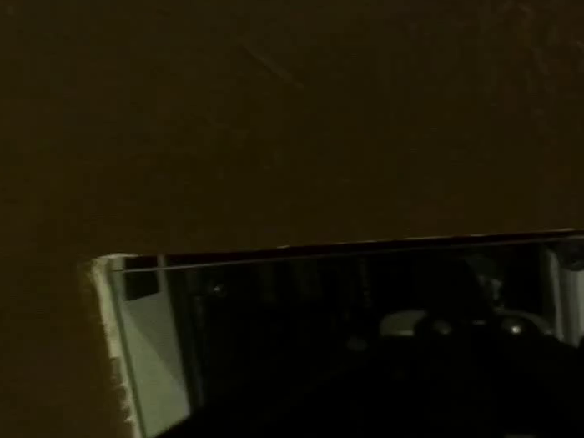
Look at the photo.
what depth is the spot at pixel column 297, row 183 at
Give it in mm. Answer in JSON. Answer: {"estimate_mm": 315}
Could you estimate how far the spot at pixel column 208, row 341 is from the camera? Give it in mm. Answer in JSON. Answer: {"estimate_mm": 426}
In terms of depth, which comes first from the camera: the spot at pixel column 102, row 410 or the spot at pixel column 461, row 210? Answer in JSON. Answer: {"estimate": "spot at pixel column 461, row 210"}
